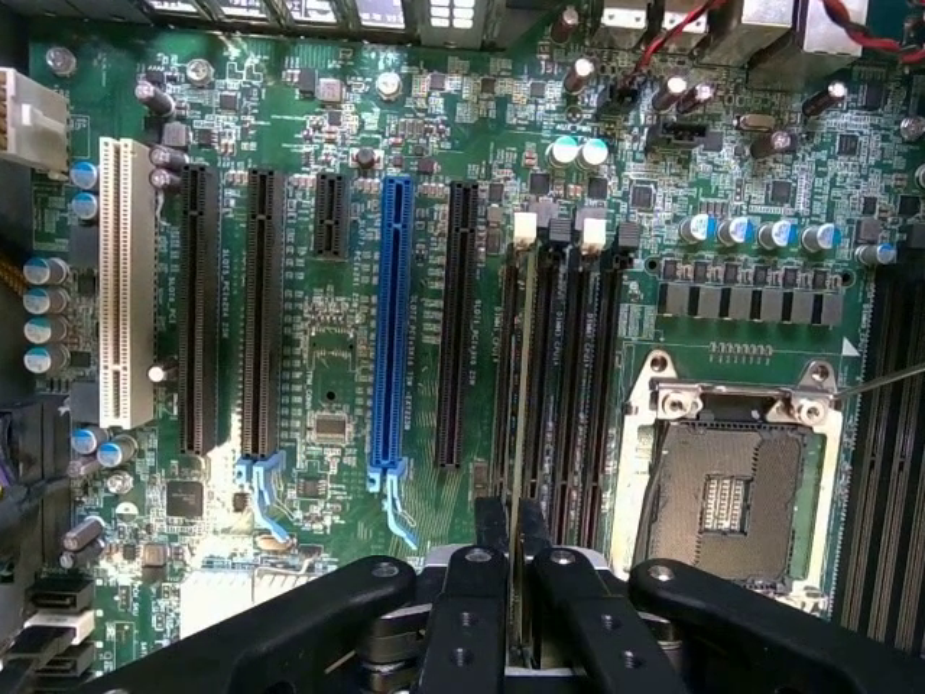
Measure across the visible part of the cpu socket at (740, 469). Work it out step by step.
True span ≈ 7.6 cm
Edges: (618, 458), (834, 479)
Apparent span = sqrt((834 - 618)^2 + (479 - 458)^2) = 217 px
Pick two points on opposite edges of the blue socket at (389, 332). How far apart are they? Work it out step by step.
True span ≈ 10.7 cm
Edges: (388, 177), (391, 531)
Apparent span = sqrt((391 - 388)^2 + (531 - 177)^2) = 354 px
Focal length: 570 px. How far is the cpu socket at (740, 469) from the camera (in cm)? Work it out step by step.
Depth = focal length * true span / apparent span = 570 * 7.6 / 217 = 20.0 cm
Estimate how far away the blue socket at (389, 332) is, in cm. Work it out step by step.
Depth = focal length * true span / apparent span = 570 * 10.7 / 354 = 17.2 cm
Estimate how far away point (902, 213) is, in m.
0.185
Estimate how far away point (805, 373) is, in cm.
19.0
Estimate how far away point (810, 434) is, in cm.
19.1
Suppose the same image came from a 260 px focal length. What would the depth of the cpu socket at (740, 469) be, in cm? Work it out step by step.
Depth = focal length * true span / apparent span = 260 * 7.6 / 217 = 9.1 cm
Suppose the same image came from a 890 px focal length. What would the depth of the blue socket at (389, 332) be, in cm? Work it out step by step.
Depth = focal length * true span / apparent span = 890 * 10.7 / 354 = 26.9 cm
